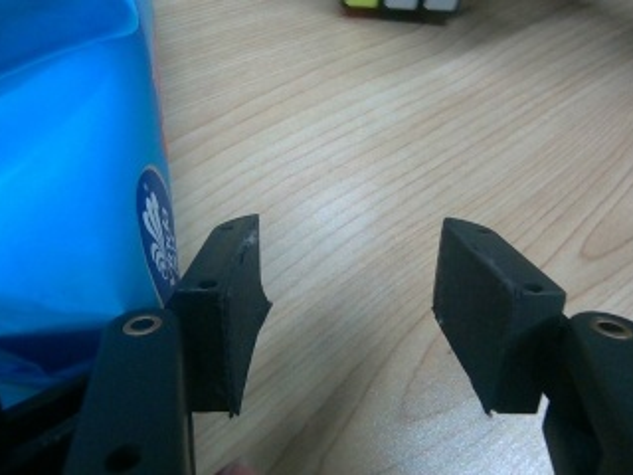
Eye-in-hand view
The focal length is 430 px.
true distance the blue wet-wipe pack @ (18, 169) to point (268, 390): 78 mm
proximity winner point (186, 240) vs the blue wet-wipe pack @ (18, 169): The blue wet-wipe pack @ (18, 169)
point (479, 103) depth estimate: 188 mm
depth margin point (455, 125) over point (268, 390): 64 mm
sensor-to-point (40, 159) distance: 80 mm
